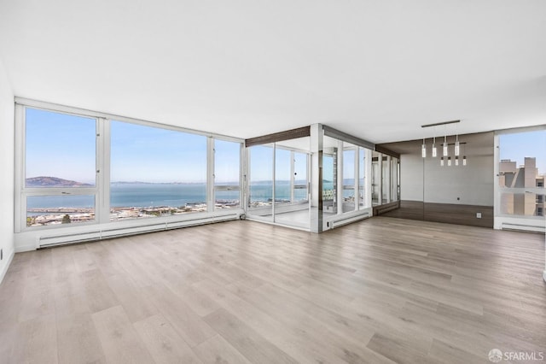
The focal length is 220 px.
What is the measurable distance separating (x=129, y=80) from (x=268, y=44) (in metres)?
2.11

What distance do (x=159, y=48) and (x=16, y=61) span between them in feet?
6.01

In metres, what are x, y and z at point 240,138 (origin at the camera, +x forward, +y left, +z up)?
(7.09, 1.05, 1.37)

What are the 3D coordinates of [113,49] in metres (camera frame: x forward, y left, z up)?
(2.35, 1.68, 1.39)

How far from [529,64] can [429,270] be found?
270 cm

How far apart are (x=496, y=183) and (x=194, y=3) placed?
7.76 m

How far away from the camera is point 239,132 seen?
6305 mm

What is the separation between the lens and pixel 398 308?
83.2 inches

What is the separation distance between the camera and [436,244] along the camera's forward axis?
14.1 ft

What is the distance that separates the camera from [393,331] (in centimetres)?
178

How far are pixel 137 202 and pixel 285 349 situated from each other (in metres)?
4.94

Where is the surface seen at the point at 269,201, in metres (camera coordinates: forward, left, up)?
(7.05, 0.12, -0.61)

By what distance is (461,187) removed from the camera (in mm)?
6391

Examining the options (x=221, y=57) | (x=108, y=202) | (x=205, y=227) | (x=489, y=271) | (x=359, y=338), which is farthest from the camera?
(x=205, y=227)

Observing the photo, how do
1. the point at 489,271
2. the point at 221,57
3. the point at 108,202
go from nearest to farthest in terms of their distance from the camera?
the point at 221,57, the point at 489,271, the point at 108,202

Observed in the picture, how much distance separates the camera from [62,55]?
2.46 meters

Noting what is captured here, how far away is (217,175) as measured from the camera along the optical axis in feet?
21.6

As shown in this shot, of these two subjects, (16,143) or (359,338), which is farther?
(16,143)

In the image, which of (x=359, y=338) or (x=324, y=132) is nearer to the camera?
(x=359, y=338)

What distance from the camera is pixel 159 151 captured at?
5672 millimetres

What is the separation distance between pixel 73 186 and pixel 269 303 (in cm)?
453

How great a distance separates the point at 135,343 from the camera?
1.64 meters

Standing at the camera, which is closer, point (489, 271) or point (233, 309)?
point (233, 309)
